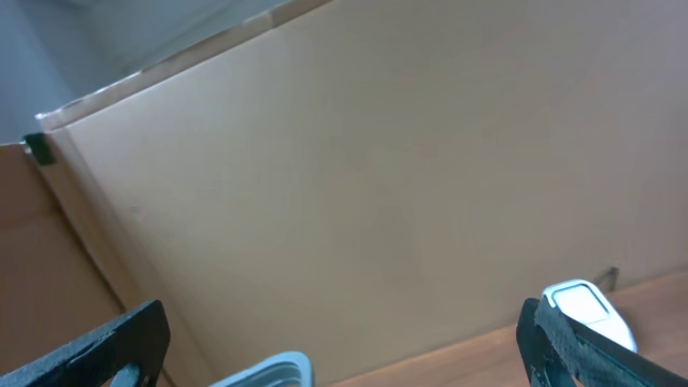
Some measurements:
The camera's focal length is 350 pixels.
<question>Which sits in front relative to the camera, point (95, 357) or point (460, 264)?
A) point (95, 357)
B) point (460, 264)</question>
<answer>A</answer>
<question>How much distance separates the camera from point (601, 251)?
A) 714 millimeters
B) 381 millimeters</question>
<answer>A</answer>
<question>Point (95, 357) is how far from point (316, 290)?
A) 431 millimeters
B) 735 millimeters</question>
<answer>B</answer>
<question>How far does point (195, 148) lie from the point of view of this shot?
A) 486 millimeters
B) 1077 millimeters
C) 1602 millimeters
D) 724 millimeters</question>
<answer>D</answer>
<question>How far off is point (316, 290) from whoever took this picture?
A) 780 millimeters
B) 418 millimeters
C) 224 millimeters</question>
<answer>A</answer>
